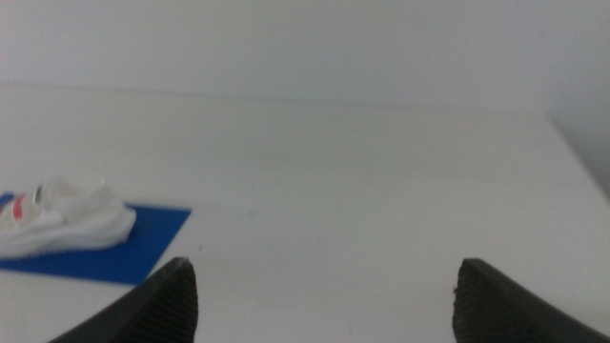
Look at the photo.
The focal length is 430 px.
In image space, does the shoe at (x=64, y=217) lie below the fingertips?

No.

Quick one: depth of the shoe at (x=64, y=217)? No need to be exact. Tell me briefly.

Roughly 36cm from the viewpoint.

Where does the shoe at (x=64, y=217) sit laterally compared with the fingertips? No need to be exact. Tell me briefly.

21cm left to line up with the shoe at (x=64, y=217).

